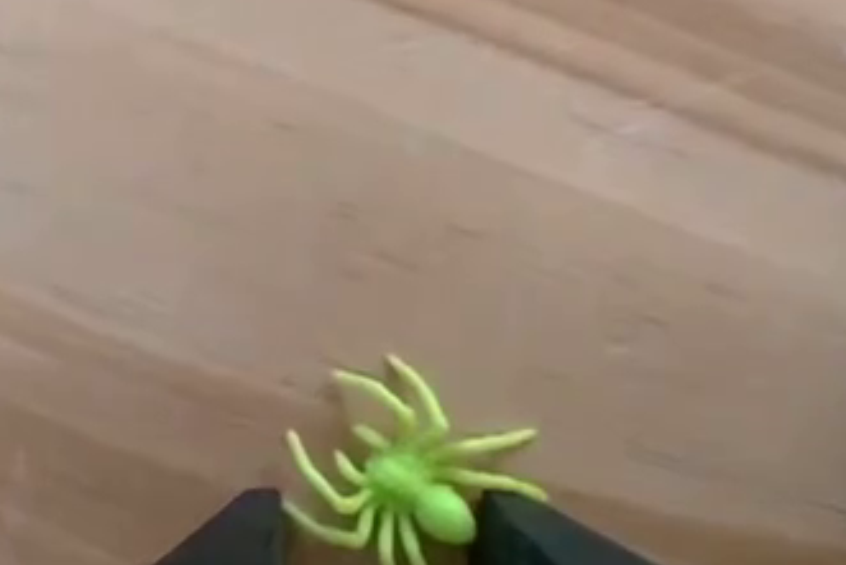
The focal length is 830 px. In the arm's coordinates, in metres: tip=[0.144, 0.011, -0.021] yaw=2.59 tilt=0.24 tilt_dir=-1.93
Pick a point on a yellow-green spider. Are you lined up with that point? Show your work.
Yellow-green spider: at (405, 484)
Where the gripper would land: (390, 516)
Error right in the image ~ 0.001 m
Error up in the image ~ 0.006 m
Image right, in the arm's axes = (cos(yaw), sin(yaw)) = (cos(2.59), sin(2.59)) = (-0.852, 0.524)
Image up, in the arm's axes = (-sin(yaw), cos(yaw)) = (-0.524, -0.852)
Move = error right * image right + error up * image up = 0.001 * (-0.852, 0.524) + 0.006 * (-0.524, -0.852) = (-0.004, -0.005) m
New position = tip + move = (0.144, 0.011) + (-0.004, -0.005) = (0.140, 0.006) m
Distance to move = sqrt((-0.004)**2 + (-0.005)**2) = 0.006 m
Lined up (within 0.02 m)? 0.006 < 0.02, so yes
